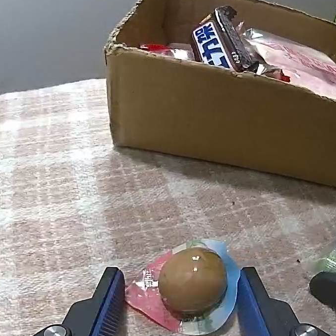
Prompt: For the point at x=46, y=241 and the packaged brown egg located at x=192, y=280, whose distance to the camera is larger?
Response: point at x=46, y=241

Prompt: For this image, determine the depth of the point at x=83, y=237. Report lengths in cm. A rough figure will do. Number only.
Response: 14

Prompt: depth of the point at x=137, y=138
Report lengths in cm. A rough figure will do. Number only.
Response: 17

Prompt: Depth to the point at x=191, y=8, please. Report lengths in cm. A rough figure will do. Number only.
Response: 26

